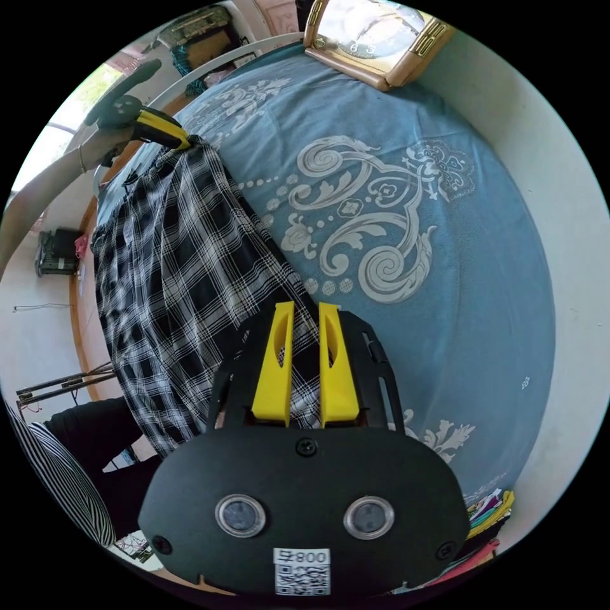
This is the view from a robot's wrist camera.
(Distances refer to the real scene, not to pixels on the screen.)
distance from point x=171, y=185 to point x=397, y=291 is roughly 33.6 cm
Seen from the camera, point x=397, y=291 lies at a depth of 15.5 cm.
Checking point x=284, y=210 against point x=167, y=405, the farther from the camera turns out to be point x=167, y=405.
